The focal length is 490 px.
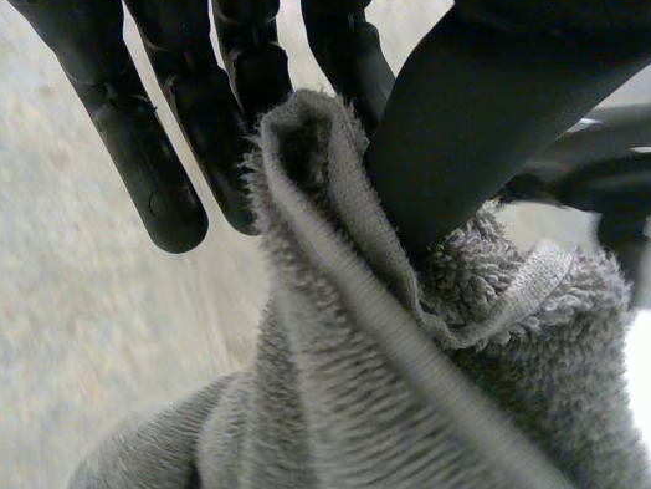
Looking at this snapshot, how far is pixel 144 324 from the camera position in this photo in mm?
631

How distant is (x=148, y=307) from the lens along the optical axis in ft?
2.079

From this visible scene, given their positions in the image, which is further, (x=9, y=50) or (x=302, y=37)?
(x=302, y=37)

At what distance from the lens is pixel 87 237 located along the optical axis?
60.5 centimetres

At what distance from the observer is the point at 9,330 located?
0.572 m

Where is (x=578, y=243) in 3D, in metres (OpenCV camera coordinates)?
(0.484, -0.003, 0.937)

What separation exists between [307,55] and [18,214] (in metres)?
0.447

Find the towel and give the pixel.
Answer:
(416,432)

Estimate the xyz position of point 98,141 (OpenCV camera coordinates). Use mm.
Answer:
(-289, -132, 613)

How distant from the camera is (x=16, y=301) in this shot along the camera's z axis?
0.575m

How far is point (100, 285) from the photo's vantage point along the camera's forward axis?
611 mm

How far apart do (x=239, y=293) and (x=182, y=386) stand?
14.4cm

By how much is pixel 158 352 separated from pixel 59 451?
0.161 metres

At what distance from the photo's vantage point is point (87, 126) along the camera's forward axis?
1.989 feet

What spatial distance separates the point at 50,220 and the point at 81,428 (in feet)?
0.854

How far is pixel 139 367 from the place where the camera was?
2.063ft
